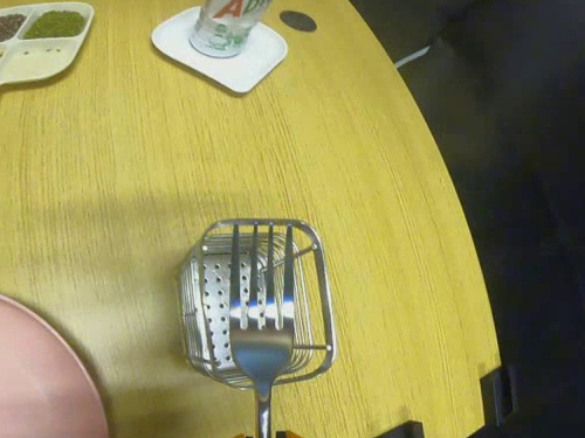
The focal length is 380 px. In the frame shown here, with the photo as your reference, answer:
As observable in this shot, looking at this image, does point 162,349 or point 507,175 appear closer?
point 162,349

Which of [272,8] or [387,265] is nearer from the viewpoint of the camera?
[387,265]

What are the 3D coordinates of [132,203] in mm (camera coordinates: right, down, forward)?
(-131, -19, 299)

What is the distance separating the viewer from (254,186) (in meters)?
0.356

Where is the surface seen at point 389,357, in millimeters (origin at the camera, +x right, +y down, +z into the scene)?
(97, 151, 342)

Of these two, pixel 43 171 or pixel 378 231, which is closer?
pixel 43 171

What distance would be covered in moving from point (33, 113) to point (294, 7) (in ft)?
1.418

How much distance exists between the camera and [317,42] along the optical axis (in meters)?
0.502

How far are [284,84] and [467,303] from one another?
0.366 meters

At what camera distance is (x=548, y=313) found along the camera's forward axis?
0.621 m

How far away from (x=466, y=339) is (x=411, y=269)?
0.124 meters

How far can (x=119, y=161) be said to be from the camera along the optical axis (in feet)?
1.014

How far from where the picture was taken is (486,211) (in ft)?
2.381

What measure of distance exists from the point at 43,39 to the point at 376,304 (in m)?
0.479

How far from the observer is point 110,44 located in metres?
0.356

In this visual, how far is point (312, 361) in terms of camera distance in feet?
1.000

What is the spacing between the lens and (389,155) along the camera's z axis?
45.5 cm

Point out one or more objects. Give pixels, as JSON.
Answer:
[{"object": "wire cutlery holder", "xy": [257, 297]}]
